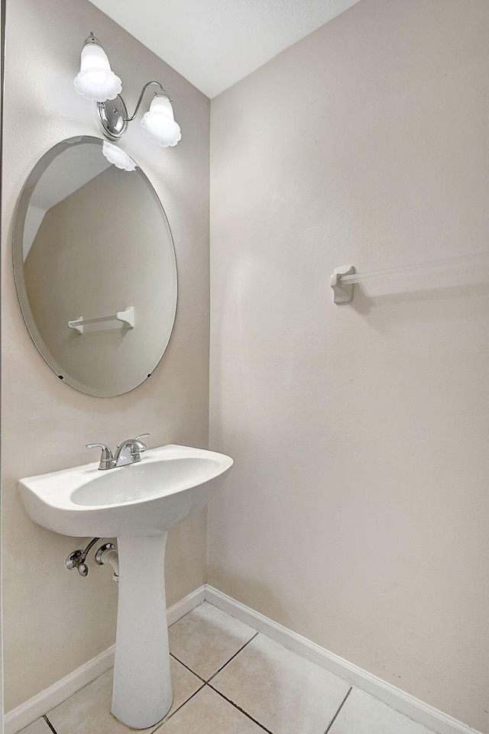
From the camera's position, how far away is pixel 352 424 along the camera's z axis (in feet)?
4.59

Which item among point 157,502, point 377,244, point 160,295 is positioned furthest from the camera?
point 160,295

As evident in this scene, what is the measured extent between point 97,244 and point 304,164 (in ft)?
2.59

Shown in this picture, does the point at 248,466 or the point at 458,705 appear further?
the point at 248,466

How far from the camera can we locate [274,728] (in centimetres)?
124

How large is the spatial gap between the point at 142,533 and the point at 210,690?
66 centimetres

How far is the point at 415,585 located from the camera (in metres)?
1.27

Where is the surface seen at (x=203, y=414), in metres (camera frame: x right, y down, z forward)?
(-0.18, 0.21, 1.82)

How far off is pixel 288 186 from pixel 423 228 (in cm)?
55

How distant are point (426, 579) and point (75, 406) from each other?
121cm

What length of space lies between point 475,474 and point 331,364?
21.3 inches

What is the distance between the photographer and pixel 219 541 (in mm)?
1802

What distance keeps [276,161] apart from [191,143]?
16.1 inches

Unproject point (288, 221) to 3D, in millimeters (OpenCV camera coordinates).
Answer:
(164, -542, 1558)

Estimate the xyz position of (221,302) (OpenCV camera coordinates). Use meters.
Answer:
(-0.10, -0.28, 1.79)

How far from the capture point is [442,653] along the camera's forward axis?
1220 millimetres

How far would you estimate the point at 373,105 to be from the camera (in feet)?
4.42

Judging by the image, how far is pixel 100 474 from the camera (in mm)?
1307

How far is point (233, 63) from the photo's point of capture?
1634 millimetres

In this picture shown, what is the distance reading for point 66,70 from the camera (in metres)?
1.30

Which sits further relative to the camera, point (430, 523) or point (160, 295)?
point (160, 295)

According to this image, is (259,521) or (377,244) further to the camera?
(259,521)

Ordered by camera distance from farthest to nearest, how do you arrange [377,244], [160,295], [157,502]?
1. [160,295]
2. [377,244]
3. [157,502]
